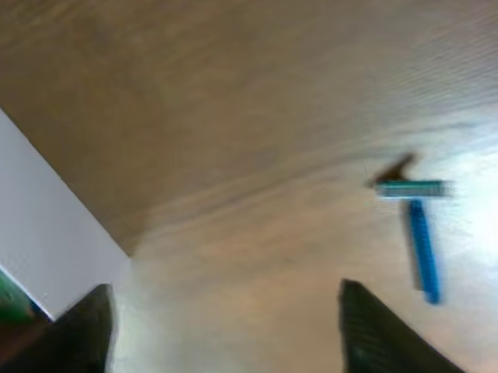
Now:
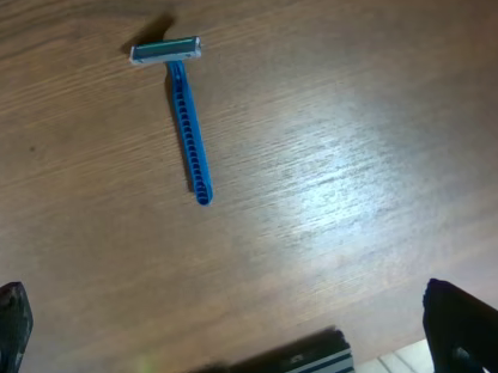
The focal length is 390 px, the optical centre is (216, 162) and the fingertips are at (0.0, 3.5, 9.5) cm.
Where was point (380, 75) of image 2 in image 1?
out of view
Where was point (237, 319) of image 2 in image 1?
out of view
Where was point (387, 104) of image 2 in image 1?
out of view
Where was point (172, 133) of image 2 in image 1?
[404, 248]
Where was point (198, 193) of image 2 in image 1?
[425, 291]
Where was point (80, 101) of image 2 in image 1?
[329, 226]
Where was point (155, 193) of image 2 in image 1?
[385, 290]
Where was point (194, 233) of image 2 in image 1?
[419, 321]
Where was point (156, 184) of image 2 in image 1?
[386, 284]
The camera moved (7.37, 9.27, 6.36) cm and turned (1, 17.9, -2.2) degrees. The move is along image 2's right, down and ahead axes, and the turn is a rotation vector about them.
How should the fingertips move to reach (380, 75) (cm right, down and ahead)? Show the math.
Same point in image 1: out of view, so can't triangulate
Depth ~ 27.3 cm
Right of the camera = (x - centre x) * depth / focal length = (380 - 216) * 27.3 / 390 = 11.5 cm
Down from the camera = (y - centre y) * depth / focal length = (75 - 162) * 27.3 / 390 = -6.1 cm
Offset = (right, down, depth) - fingertips = (11.5, -6.1, 27.3) - (0.0, 3.5, 9.5) = (11.5, -9.6, 17.8) cm
Would closing now pinch that exact spot? no
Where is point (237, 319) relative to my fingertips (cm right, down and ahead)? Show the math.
Same point in image 1: out of view, so can't triangulate
Depth ~ 33.8 cm
Right of the camera = (x - centre x) * depth / focal length = (237 - 216) * 33.8 / 390 = 1.8 cm
Down from the camera = (y - centre y) * depth / focal length = (319 - 162) * 33.8 / 390 = 13.6 cm
Offset = (right, down, depth) - fingertips = (1.8, 13.6, 33.8) - (0.0, 3.5, 9.5) = (1.8, 10.1, 24.3) cm
Would closing now pinch that exact spot? no
